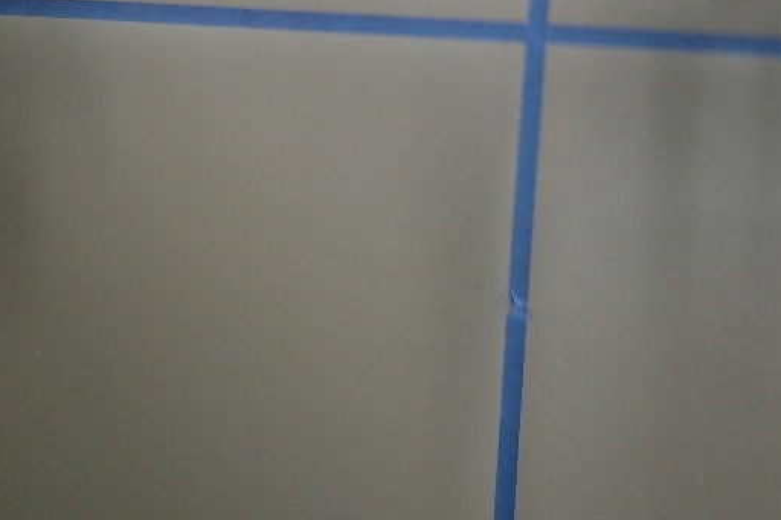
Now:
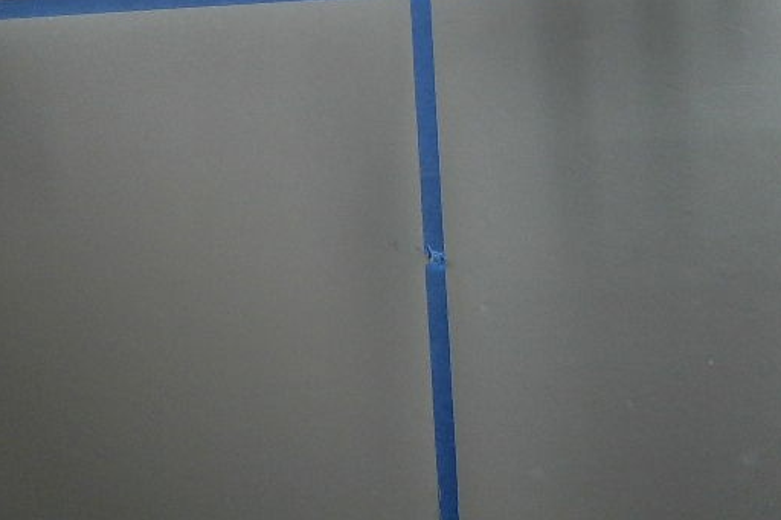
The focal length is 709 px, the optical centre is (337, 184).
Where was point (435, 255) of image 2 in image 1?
[518, 304]
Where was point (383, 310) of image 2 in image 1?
[460, 352]
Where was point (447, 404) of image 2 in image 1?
[512, 455]
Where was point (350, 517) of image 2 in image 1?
out of view
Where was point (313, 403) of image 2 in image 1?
[378, 435]
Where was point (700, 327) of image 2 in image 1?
[780, 413]
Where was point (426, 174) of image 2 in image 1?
[520, 223]
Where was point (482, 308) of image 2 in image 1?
[559, 364]
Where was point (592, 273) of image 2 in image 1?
[676, 344]
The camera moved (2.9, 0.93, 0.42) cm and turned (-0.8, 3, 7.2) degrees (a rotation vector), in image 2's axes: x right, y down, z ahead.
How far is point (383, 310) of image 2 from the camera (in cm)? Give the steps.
Match in image 1: (460, 352)
Lens distortion: small
Corrected for the turn = (460, 352) rotated by (0.8, -3, -7.2) degrees = (441, 326)
Parallax in x = 441 - 383 = 58 px
Pixels from centre = 441 - 337 = 104 px
Depth = (focal length * move right - pixels from centre * move ahead) / parallax = (709 * 2.9 - 104 * 0.42) / 58 = (2056.1 - 43.68) / 58 = 2012.42 / 58 = 34.7 cm
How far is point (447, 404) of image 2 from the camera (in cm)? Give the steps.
Match in image 1: (512, 455)
Lens distortion: small
Corrected for the turn = (512, 455) rotated by (0.8, -3, -7.2) degrees = (504, 419)
Parallax in x = 504 - 447 = 57 px
Pixels from centre = 504 - 337 = 167 px
Depth = (focal length * move right - pixels from centre * move ahead) / parallax = (709 * 2.9 - 167 * 0.42) / 57 = (2056.1 - 70.14) / 57 = 1985.96 / 57 = 34.8 cm
